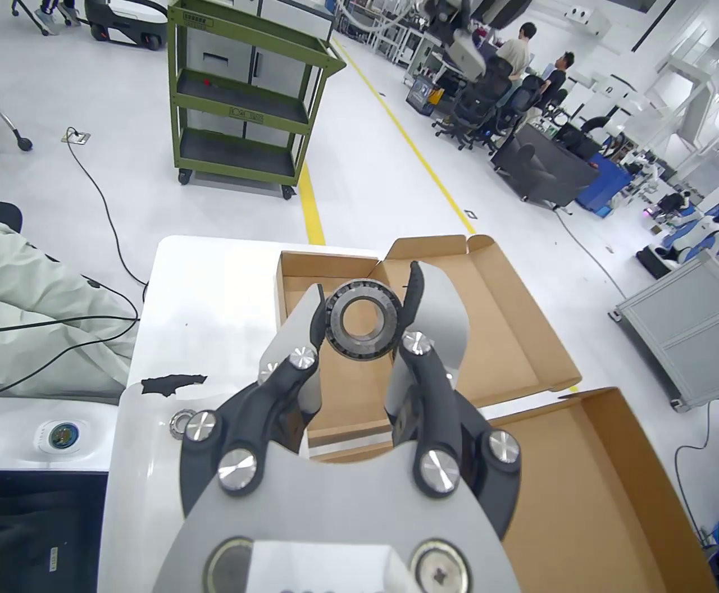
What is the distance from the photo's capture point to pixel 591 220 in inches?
157.49

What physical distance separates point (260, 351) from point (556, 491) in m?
0.47

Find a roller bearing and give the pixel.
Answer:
(364, 328)

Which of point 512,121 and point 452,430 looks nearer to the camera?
point 452,430

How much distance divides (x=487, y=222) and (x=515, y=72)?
221.5 cm

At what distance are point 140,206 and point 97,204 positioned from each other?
175 millimetres

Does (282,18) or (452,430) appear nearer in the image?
(452,430)

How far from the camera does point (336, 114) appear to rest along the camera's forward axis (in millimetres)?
2754

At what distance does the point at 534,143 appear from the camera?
309.3 centimetres

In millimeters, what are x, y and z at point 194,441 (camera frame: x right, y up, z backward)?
(-40, -40, -68)

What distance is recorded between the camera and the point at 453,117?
11.276ft

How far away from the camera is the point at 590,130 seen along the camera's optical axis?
2.81m

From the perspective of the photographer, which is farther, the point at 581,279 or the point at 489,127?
the point at 489,127

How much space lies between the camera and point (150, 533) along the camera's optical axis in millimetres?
284

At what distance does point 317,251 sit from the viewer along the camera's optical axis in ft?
1.88

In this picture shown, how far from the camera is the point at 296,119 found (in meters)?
1.39

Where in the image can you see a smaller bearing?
(181, 422)

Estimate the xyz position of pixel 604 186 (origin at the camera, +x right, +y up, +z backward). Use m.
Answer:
(3.885, 1.511, -3.753)

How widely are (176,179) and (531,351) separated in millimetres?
1759
